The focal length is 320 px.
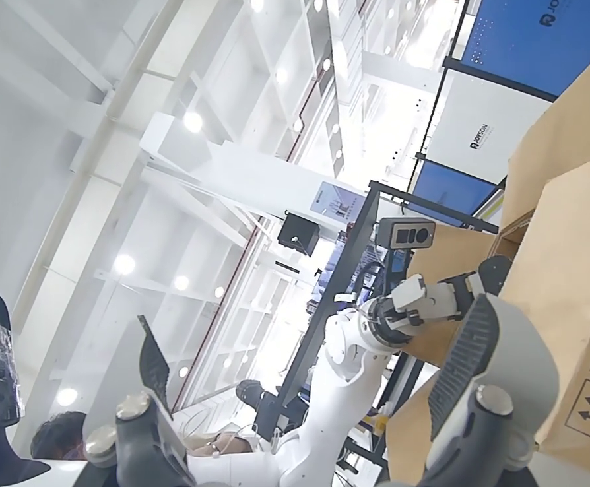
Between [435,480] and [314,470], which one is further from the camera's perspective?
[314,470]

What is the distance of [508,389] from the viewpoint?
2.60 inches

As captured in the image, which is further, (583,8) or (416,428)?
(583,8)

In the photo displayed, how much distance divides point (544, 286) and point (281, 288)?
701.2 centimetres

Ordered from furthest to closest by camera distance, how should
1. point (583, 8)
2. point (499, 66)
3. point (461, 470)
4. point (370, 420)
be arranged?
point (499, 66)
point (583, 8)
point (370, 420)
point (461, 470)

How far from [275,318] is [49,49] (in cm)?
560.0

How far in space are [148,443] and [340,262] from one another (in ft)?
3.039

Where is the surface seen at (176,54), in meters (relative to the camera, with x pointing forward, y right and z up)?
(4.318, -1.524, 2.376)

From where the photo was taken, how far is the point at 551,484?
0.325 metres

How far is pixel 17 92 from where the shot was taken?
3.609 metres

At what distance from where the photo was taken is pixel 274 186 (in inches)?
170.32

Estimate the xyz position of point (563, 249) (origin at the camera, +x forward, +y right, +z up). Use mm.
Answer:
(246, 224, -4)

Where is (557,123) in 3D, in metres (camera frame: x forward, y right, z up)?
(0.327, 0.282, 0.132)

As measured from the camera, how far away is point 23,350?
3.969 metres

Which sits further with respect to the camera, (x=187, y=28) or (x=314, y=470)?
(x=187, y=28)

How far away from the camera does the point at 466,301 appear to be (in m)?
0.324

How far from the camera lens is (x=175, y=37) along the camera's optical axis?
4371 mm

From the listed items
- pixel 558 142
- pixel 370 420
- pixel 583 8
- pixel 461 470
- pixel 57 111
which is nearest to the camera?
pixel 461 470

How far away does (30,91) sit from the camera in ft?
12.158

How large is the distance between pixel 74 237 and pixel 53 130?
1.310 meters

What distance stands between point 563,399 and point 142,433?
23.8 cm

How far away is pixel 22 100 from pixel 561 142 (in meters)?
4.921

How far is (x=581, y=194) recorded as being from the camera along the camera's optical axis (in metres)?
0.251
